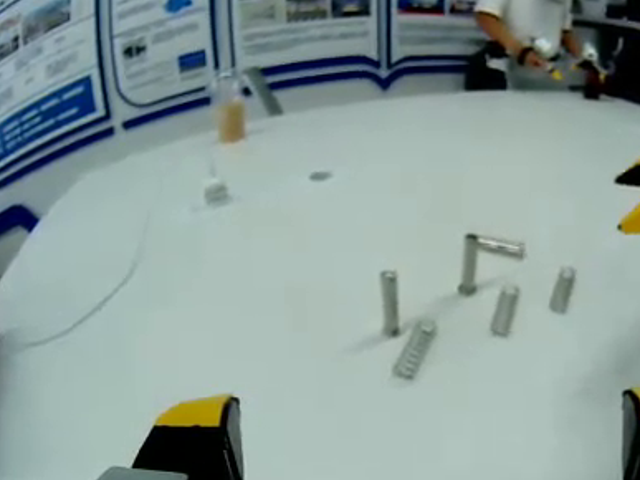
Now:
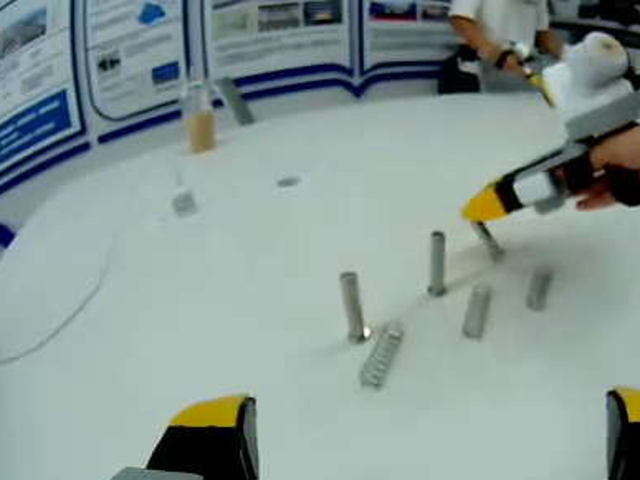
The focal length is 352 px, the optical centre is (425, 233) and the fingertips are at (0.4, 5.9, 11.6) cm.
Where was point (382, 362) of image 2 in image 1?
[415, 356]
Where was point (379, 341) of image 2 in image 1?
[412, 336]
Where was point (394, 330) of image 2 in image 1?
[426, 326]
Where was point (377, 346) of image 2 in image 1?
[411, 341]
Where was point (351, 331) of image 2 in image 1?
[386, 326]
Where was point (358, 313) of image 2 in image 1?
[394, 309]
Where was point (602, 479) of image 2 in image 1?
[617, 478]
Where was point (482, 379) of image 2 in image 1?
[507, 376]
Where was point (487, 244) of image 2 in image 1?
[515, 246]
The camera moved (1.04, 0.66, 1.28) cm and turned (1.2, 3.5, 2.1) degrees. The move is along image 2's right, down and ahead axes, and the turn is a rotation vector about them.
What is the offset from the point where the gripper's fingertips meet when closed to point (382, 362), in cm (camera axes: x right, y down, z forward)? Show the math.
Same point in image 1: (415, 356)
Lens distortion: too large to triangulate
Estimated depth ≈ 22.8 cm
Right of the camera ≈ -2.9 cm
Down from the camera ≈ 8.8 cm
Offset = (right, down, depth) − fingertips = (-2.9, 8.8, 22.8) − (0.4, 5.9, 11.6) = (-3.3, 2.9, 11.2) cm
Between the fingers? no
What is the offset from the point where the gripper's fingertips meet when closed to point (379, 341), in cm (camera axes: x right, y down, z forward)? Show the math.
Same point in image 1: (412, 336)
Lens distortion: too large to triangulate
Estimated depth ≈ 24.5 cm
Right of the camera ≈ -3.3 cm
Down from the camera ≈ 7.8 cm
Offset = (right, down, depth) − fingertips = (-3.3, 7.8, 24.5) − (0.4, 5.9, 11.6) = (-3.7, 1.9, 12.9) cm
Between the fingers? no
